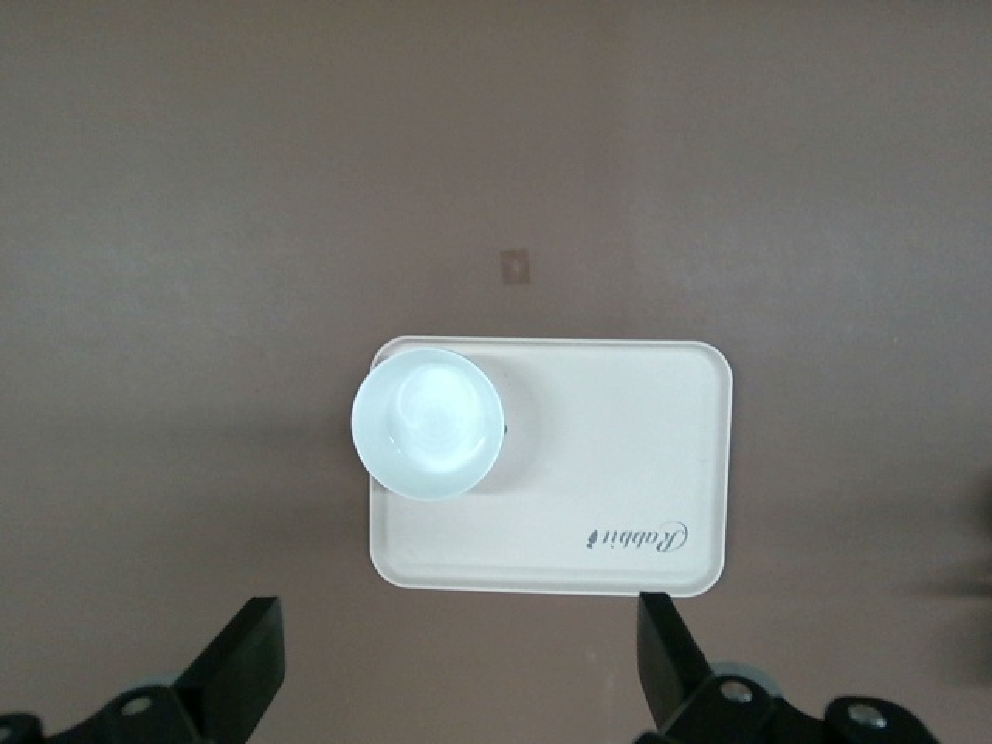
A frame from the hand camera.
the white bowl width across (centimeters) ... 12.1
camera range to the white bowl (centimeters) ... 50.5
the white bowl located at column 430, row 422 to the beige tray located at column 619, row 467 straight line (centimeters) ... 16.6
